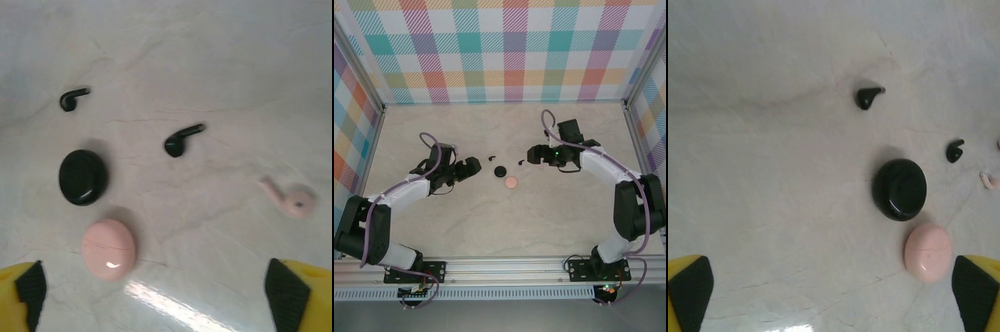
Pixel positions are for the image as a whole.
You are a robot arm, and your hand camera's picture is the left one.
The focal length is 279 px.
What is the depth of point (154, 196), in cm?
21.8
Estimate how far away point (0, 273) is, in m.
0.08
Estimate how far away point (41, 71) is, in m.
0.30
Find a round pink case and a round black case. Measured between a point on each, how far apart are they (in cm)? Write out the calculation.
Round pink case: pixel (109, 249), depth ≈ 21.3 cm
Round black case: pixel (82, 176), depth ≈ 23.0 cm
Offset in the image plane ≈ 6.0 cm
Depth offset = 23.0 - 21.3 = 1.7 cm
Distance = sqrt(offset in the image plane^2 + depth offset^2) = sqrt(6.0^2 + 1.7^2) = 6.2 cm
